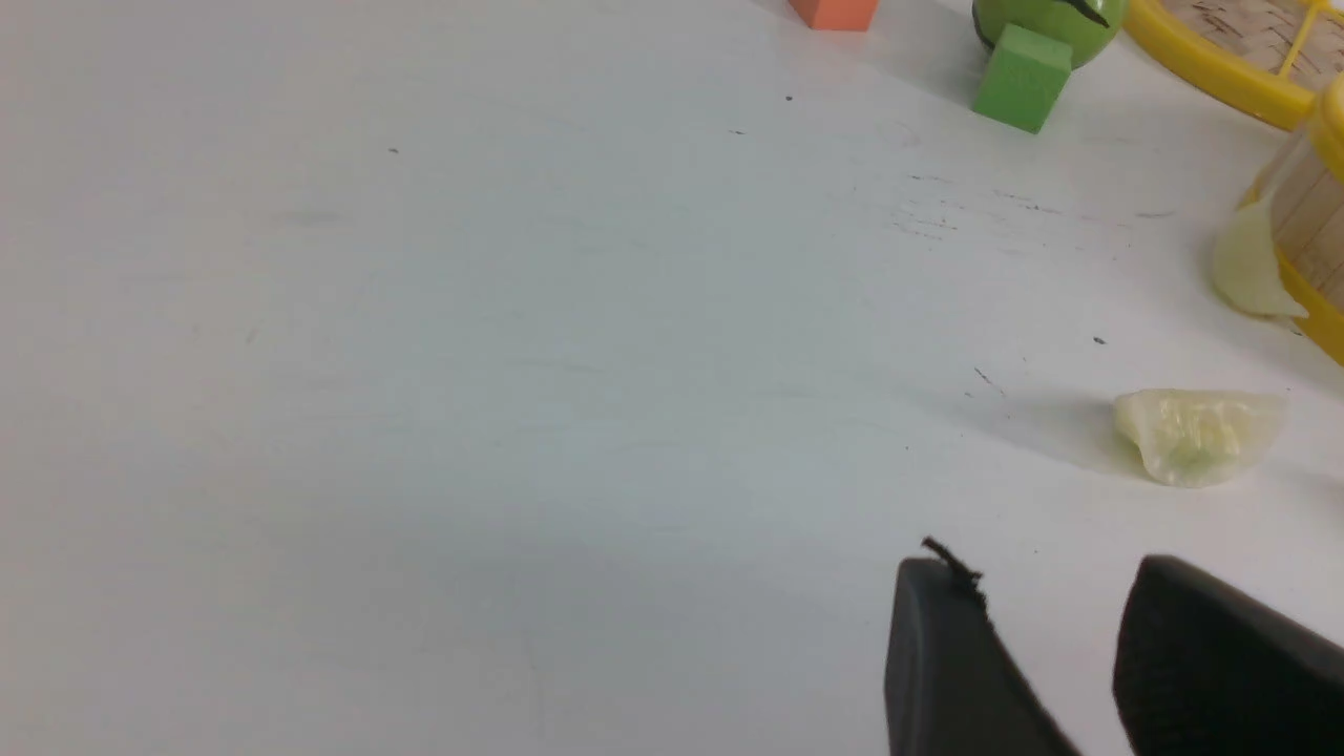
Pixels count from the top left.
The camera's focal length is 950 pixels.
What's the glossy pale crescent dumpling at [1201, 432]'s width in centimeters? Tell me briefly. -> Somewhere near 3.2 cm.
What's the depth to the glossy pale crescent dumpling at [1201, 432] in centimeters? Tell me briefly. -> 30.9 cm.
